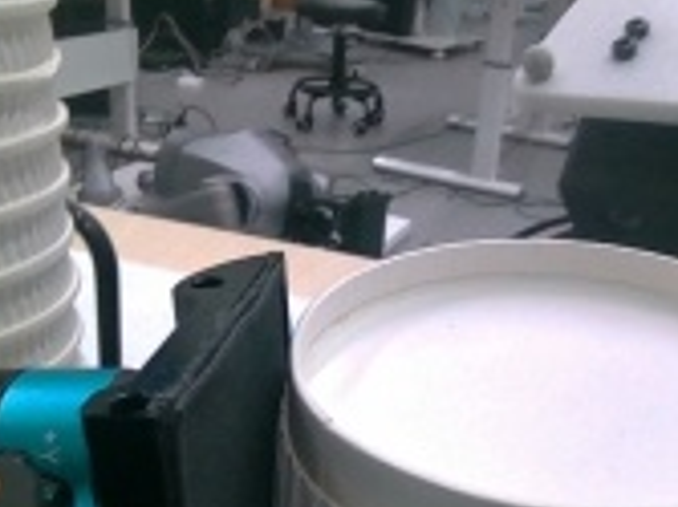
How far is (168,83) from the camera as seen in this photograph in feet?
11.74

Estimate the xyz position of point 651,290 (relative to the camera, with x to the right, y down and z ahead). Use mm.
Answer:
(42, 5, 113)

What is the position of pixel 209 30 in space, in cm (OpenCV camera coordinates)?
(-53.9, -96.1, 399.3)

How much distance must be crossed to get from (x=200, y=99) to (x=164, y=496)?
11.299 ft

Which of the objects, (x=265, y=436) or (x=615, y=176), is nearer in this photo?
(x=265, y=436)

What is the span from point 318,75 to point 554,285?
11.864ft

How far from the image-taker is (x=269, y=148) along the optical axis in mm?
2132

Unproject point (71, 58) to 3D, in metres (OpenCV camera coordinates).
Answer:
(-0.679, -0.502, 2.442)

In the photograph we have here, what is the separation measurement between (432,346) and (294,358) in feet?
0.05

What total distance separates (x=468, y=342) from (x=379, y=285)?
0.75 inches

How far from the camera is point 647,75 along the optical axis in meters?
0.14

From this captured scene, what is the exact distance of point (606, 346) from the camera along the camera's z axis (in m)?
0.10

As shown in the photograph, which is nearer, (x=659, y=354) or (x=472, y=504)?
(x=472, y=504)

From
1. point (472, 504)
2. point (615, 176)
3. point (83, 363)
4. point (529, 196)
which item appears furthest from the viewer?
point (529, 196)

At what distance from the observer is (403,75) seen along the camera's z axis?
400.5 centimetres

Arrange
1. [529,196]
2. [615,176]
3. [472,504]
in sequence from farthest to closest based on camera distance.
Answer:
[529,196] → [615,176] → [472,504]

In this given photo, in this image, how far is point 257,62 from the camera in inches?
156.68

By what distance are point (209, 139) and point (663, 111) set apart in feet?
6.76

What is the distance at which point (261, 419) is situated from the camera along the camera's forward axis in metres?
0.09

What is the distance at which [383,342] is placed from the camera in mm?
99

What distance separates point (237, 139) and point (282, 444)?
209.4cm

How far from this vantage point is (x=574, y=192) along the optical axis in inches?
6.17

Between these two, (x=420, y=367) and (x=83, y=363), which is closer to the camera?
(x=420, y=367)
